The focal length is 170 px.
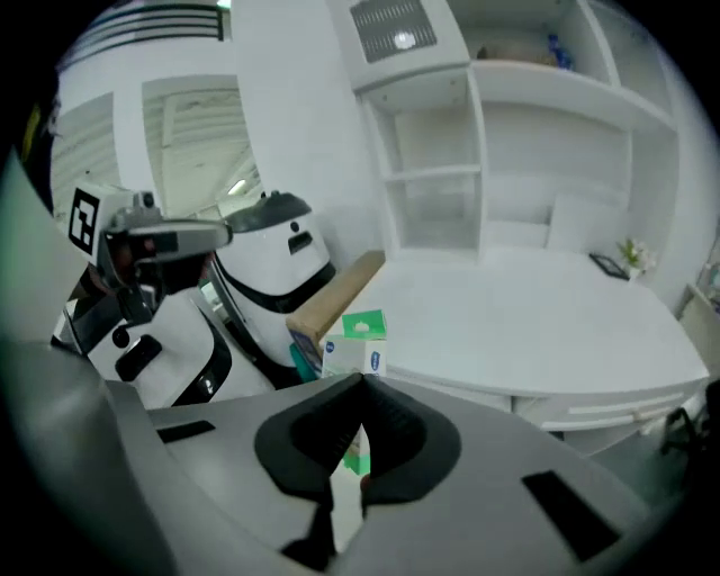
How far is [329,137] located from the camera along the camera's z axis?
77.9cm

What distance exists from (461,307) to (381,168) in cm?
44.3

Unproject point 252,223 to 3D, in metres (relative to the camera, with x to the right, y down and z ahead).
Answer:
(-0.483, -0.291, 0.664)

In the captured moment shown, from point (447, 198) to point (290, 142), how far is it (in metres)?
1.089

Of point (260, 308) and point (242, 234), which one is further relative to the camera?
point (260, 308)

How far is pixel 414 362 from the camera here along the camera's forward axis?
266 millimetres

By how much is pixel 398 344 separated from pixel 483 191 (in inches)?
17.18

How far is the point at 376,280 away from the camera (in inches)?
20.13

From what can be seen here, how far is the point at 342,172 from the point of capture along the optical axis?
2.850 feet

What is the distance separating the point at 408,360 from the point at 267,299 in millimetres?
755

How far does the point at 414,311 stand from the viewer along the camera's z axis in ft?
1.209

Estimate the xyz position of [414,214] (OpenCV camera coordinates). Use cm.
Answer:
(25.9, -35.3, 75.6)

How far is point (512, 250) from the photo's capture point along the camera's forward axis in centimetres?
49.2

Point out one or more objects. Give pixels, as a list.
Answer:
- small box [356,342]

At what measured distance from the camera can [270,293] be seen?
0.782 meters

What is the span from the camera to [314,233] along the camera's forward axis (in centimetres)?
94.8

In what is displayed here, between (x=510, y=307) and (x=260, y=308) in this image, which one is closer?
(x=510, y=307)

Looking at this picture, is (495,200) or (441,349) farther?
(495,200)
